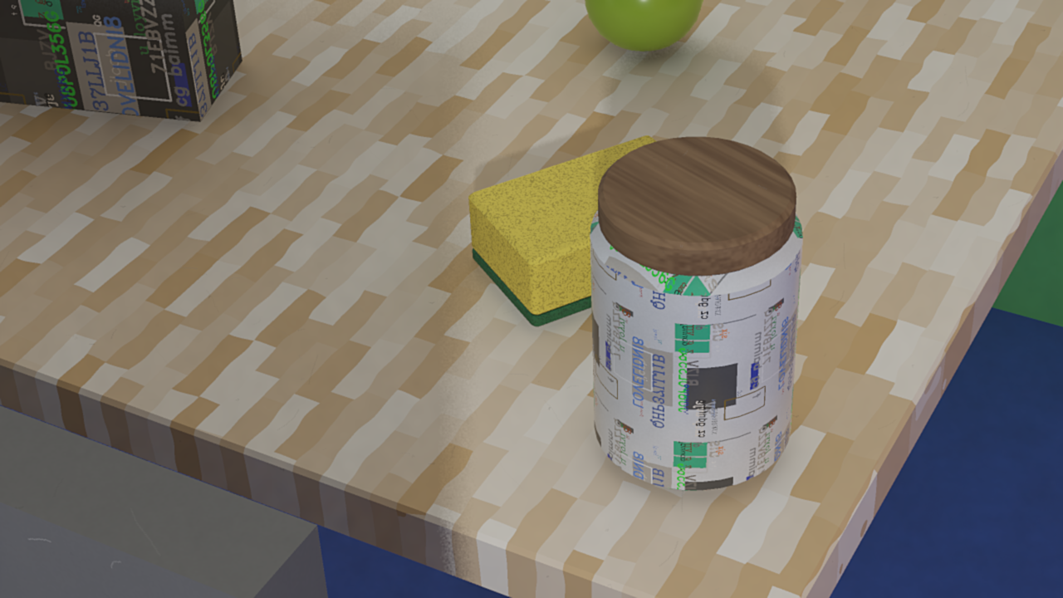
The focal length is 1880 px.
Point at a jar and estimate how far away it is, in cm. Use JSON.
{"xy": [694, 311], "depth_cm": 68.4}
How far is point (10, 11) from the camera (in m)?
0.962
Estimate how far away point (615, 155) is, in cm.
87.2
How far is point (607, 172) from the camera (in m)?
0.710
